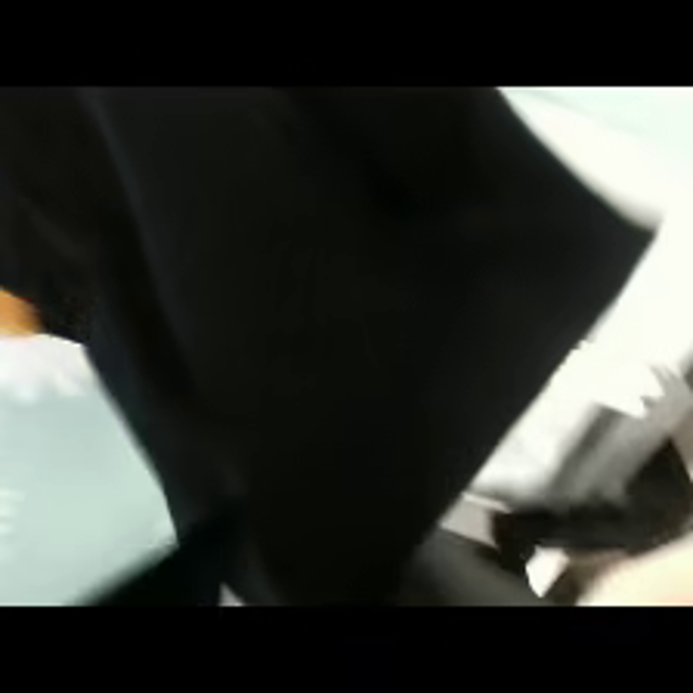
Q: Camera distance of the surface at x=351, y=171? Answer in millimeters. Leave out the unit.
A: 334
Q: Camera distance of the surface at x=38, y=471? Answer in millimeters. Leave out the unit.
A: 456
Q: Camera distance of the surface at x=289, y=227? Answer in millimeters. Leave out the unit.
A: 335
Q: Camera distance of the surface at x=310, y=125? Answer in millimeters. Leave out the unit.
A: 325
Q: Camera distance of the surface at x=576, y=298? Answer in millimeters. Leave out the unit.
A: 365
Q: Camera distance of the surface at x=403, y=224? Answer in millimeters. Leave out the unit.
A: 342
